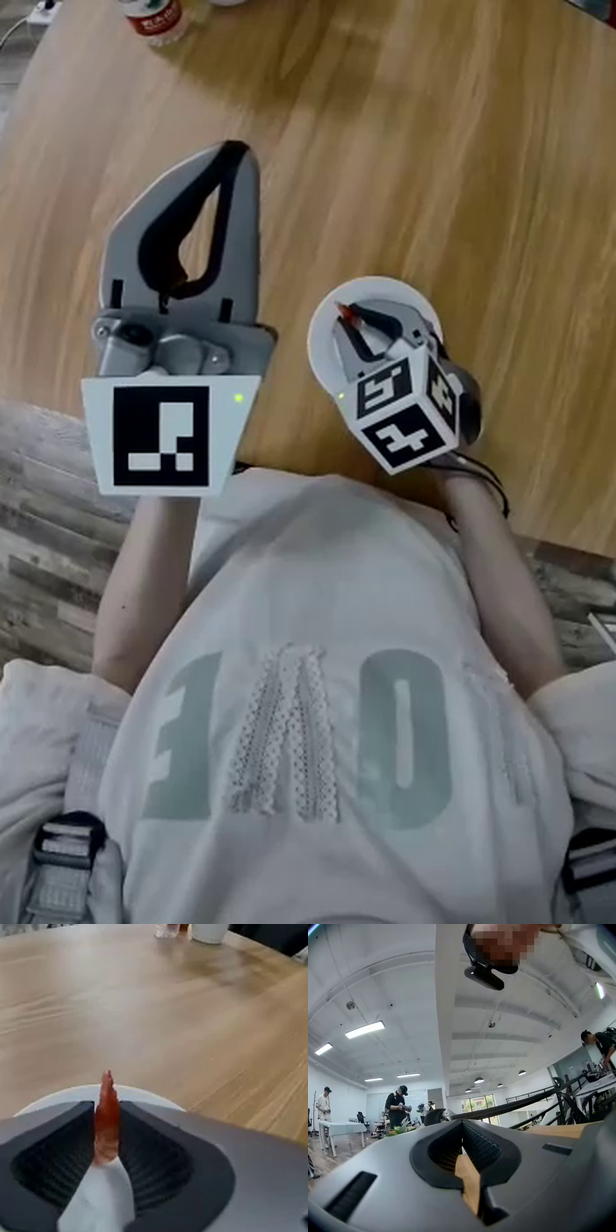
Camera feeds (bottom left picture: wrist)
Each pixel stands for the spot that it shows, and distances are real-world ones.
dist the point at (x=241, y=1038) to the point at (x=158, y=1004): 0.111 meters
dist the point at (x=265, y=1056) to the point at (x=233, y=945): 0.418 meters
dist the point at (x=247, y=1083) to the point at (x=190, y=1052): 0.063 meters
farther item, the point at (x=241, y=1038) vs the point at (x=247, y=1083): the point at (x=241, y=1038)
